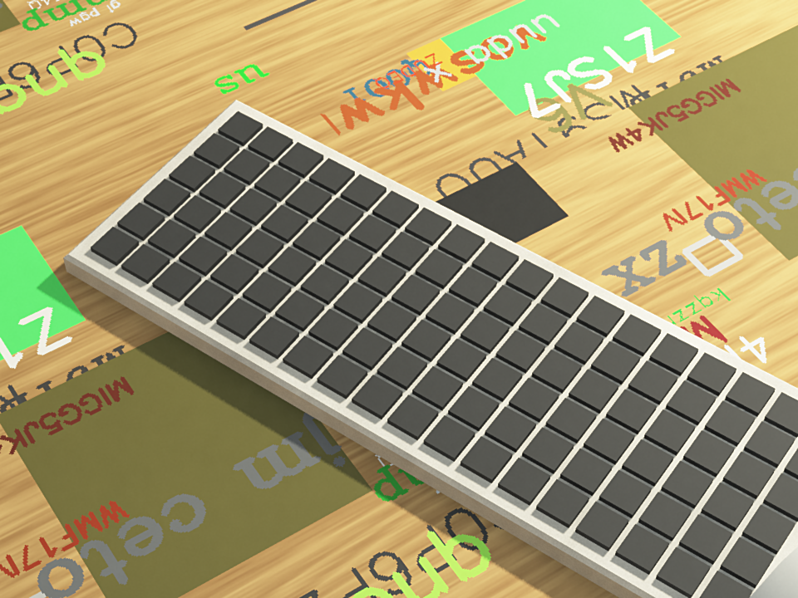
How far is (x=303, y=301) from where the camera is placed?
2.462 feet

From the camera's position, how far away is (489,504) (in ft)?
2.255

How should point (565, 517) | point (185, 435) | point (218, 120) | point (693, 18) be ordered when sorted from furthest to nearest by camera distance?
point (693, 18), point (218, 120), point (185, 435), point (565, 517)

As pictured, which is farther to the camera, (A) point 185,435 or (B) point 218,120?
(B) point 218,120

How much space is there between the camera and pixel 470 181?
0.821 meters

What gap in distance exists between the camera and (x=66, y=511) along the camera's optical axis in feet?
2.298

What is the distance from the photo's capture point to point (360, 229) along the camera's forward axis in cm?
77.8

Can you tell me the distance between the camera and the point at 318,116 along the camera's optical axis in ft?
2.788

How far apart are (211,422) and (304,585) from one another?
0.093 m

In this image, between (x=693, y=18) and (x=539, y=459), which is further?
(x=693, y=18)

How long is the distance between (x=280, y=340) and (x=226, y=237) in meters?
0.068

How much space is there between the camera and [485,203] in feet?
2.662

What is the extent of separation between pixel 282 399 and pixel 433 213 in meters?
0.120

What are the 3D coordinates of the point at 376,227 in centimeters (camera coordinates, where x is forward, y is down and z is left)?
(77.9, -3.4, 1.1)

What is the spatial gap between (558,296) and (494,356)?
44 mm

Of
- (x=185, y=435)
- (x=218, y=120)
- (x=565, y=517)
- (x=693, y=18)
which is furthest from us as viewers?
(x=693, y=18)

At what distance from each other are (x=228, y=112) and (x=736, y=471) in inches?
12.45

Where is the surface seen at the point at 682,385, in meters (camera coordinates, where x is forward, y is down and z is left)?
(0.721, 0.038, -0.125)

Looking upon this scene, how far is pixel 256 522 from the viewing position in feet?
2.286

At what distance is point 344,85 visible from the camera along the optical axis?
864 millimetres

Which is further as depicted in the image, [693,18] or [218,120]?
[693,18]

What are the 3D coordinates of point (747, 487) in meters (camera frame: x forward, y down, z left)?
(0.688, 0.079, -0.146)

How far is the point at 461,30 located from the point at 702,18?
0.132m
